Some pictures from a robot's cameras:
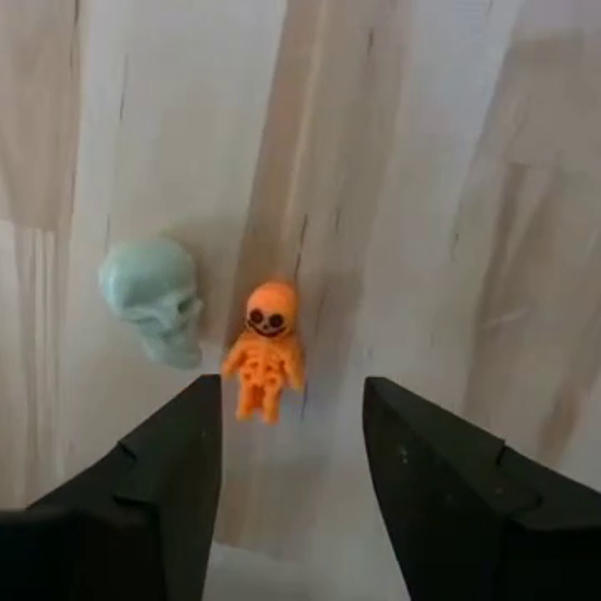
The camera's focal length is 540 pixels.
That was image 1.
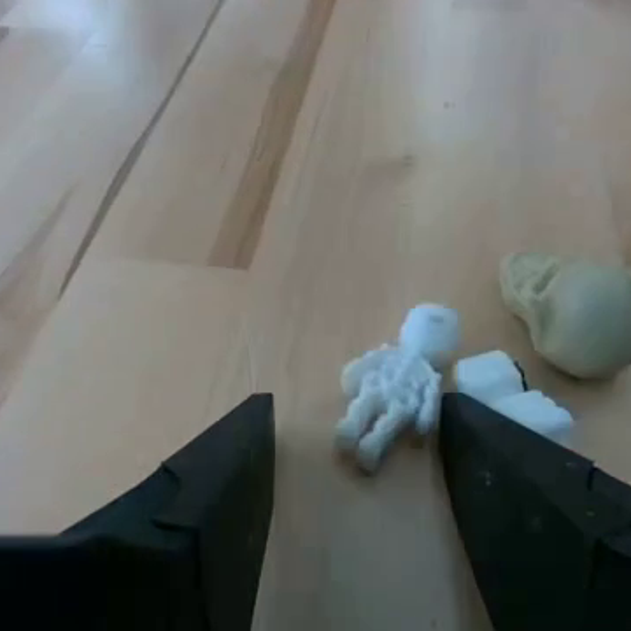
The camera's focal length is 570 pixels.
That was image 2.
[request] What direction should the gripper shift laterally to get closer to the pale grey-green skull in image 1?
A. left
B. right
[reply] A
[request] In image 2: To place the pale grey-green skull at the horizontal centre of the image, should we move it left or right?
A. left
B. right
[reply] A
